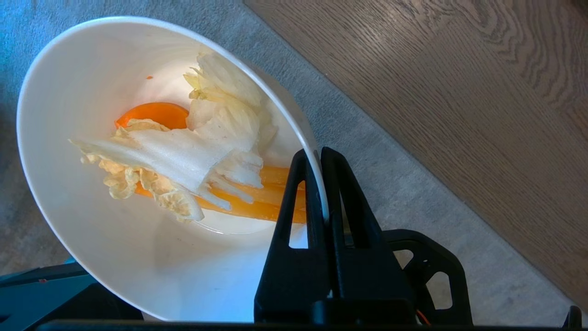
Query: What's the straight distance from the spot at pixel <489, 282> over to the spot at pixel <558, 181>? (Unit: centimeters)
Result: 31.7
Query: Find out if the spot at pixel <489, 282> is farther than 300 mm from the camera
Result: Yes
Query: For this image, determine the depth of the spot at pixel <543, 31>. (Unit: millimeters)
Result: 601
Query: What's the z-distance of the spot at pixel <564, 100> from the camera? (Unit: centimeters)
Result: 63.7
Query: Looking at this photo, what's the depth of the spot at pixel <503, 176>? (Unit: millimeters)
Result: 709
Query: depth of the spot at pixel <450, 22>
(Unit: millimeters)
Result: 621
